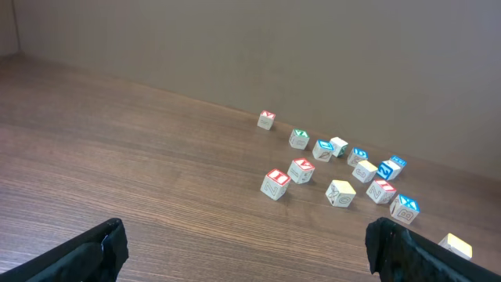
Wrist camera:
Operator: Would an arrow drawn from the gripper pointing away from the small wooden cube at pixel (x=364, y=171) aim to the left or right?
Robot: left
Operator: When passing the small wooden cube at pixel (x=364, y=171) over to the red-lettered wooden cube at pixel (x=277, y=179), does the object travel leftward in the photo?
Robot: yes
